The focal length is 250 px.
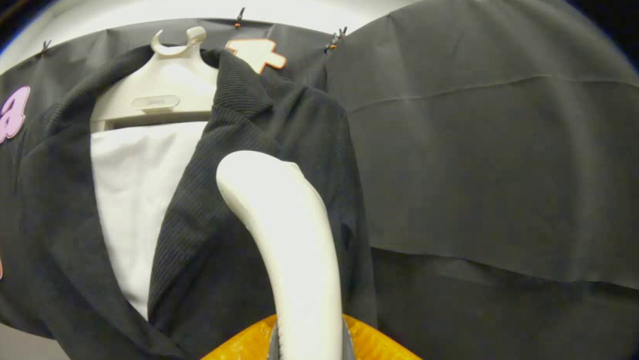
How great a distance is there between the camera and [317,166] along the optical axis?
0.23 metres

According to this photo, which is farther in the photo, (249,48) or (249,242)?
(249,48)

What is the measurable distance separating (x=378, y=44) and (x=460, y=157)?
0.44m

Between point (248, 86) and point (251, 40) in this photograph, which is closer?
point (248, 86)

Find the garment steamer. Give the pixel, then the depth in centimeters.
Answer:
(295,300), 9.6 centimeters

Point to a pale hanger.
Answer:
(165, 93)

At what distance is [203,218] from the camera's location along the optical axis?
16.4 centimetres

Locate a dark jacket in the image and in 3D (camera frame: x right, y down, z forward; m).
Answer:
(247,244), at (-0.057, 0.057, 0.184)

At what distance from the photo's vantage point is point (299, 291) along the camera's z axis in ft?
0.32

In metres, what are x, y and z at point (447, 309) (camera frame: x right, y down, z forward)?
(0.269, 0.292, 0.395)

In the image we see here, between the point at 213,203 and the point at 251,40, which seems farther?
the point at 251,40

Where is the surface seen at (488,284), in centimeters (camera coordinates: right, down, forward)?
(31.0, 19.8, 33.4)

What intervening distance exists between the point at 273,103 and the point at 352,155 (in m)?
0.10

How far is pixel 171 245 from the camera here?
151 mm

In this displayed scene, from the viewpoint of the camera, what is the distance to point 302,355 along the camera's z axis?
8.1cm

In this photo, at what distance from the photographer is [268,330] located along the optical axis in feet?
0.35

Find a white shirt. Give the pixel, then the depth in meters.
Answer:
(142,190), 0.167 meters

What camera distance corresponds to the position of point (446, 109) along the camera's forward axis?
433 millimetres

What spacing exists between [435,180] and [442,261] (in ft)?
0.60

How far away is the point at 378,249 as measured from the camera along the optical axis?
57.5 cm

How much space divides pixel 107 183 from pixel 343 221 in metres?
0.22
